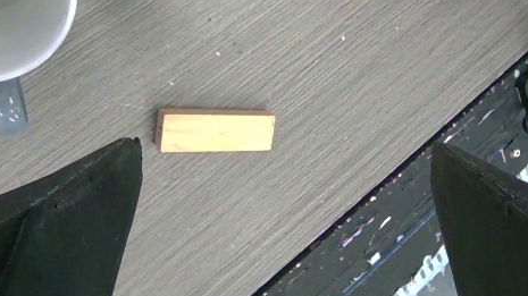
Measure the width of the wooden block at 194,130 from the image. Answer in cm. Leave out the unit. 2.6
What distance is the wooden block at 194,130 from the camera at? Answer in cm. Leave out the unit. 30.1
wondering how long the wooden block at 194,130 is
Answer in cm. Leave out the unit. 7.5
